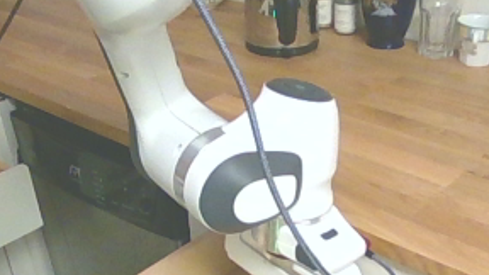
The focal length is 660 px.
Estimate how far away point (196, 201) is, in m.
0.611
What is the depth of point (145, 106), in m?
0.642
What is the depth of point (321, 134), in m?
0.647
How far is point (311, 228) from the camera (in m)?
0.694
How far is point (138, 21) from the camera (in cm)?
48.8
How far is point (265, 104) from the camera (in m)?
0.632
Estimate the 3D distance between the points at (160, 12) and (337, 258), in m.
0.309
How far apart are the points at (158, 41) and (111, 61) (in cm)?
4.8
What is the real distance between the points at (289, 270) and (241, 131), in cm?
19.5
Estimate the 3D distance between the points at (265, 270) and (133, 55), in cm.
29.9
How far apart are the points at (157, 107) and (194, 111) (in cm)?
3.8
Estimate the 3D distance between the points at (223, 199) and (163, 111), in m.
0.126
